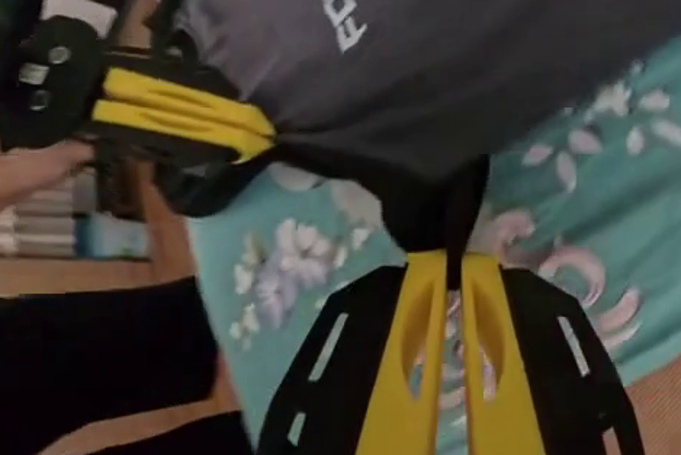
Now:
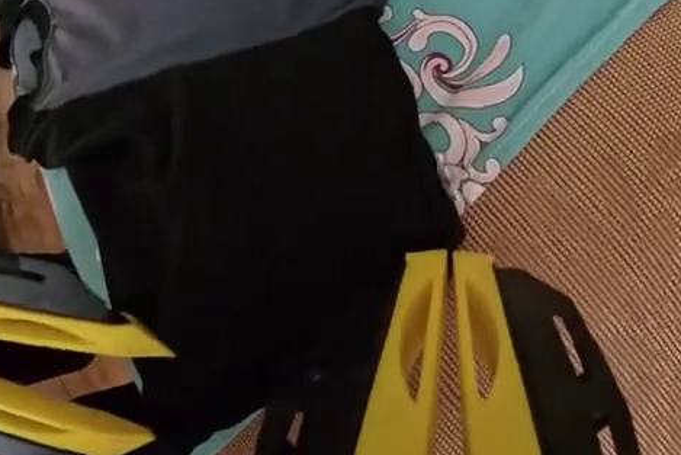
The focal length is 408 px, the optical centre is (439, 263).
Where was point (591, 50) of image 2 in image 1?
out of view
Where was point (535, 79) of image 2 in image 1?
[646, 336]
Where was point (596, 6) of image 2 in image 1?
out of view
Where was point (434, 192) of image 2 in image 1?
hidden
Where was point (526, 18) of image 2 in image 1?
[659, 274]
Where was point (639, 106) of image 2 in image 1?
out of view
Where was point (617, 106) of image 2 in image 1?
out of view
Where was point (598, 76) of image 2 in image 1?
out of view
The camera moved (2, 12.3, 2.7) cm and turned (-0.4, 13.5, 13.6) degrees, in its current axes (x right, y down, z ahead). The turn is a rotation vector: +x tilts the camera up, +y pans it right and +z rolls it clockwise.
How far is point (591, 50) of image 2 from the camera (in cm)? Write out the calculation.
Same point in image 1: out of view, so can't triangulate
Estimated depth ≈ 20.5 cm
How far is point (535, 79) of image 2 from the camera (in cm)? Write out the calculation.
Same point in image 1: (646, 336)
Lens distortion: too large to triangulate
Estimated depth ≈ 21.4 cm
